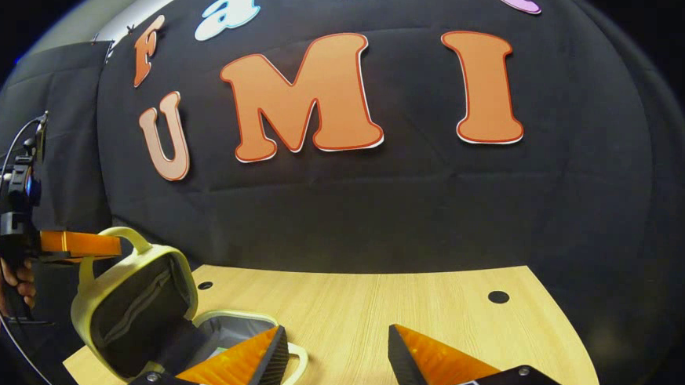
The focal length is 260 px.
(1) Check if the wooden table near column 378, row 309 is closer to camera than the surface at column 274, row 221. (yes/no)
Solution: yes
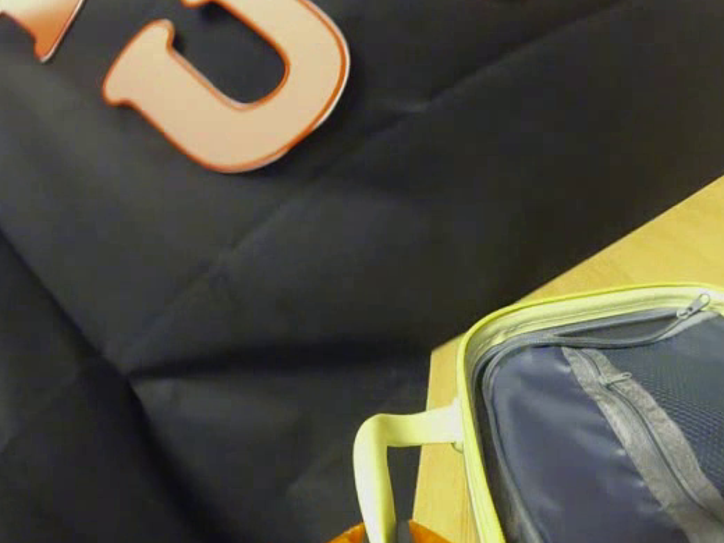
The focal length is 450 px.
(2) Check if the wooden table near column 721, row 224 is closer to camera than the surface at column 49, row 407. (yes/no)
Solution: yes
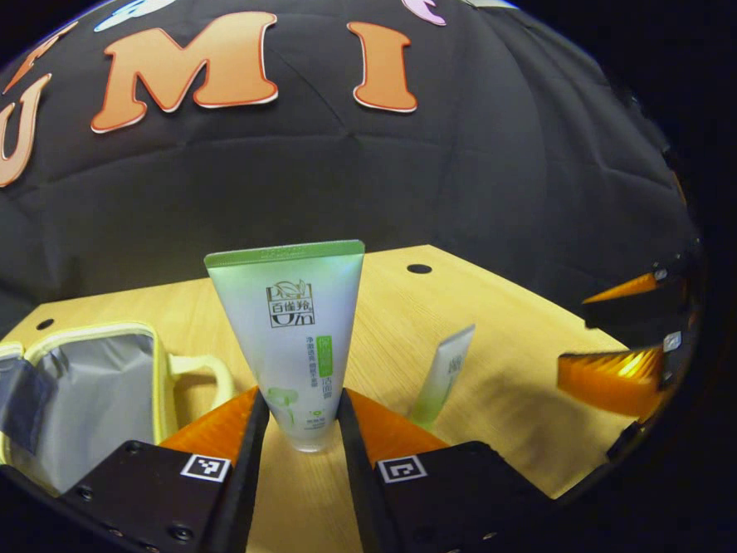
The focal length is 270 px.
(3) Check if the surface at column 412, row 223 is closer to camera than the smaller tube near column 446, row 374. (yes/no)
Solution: no
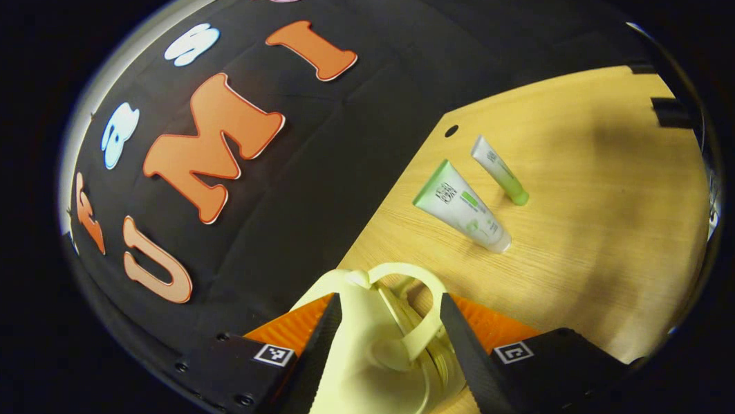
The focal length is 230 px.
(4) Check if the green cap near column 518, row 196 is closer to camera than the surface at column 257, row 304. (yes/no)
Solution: yes
